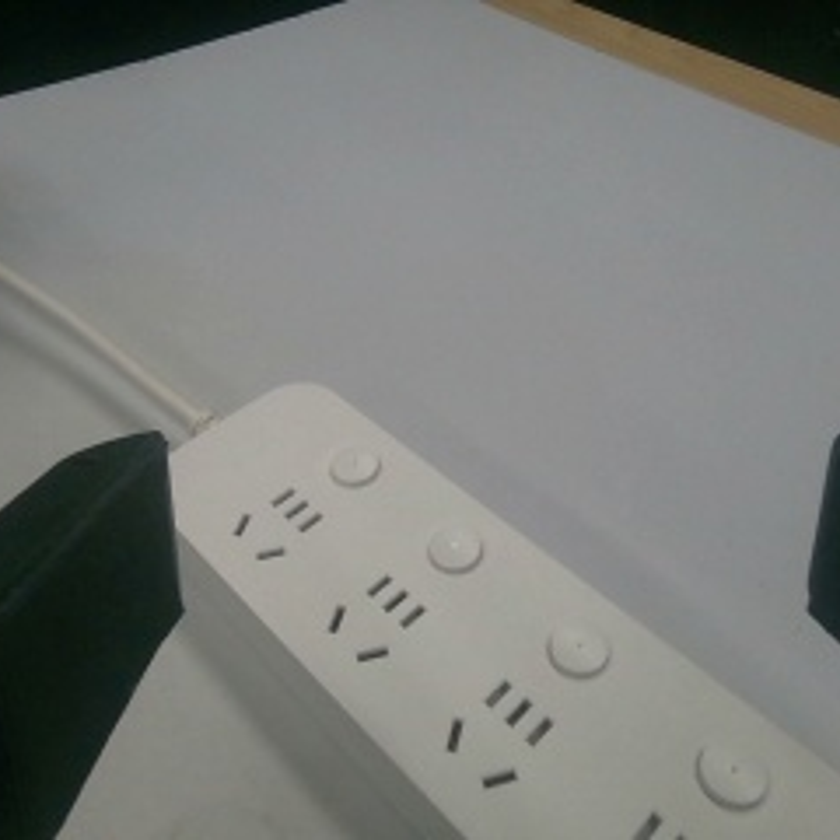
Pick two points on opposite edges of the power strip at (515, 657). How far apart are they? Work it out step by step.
Real size ≈ 6.6 cm
Opposite edges: (417, 789), (574, 579)
Apparent size = √((574 - 417)² + (789 - 579)²) = 262 px
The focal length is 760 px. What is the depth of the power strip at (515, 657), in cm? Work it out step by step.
Depth = focal length · real size / apparent size = 760 · 6.6 / 262 = 19.1 cm
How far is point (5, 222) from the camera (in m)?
0.391
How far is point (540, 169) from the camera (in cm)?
40.3
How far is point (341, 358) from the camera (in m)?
0.309
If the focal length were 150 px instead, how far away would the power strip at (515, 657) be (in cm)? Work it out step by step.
Depth = focal length · real size / apparent size = 150 · 6.6 / 262 = 3.8 cm
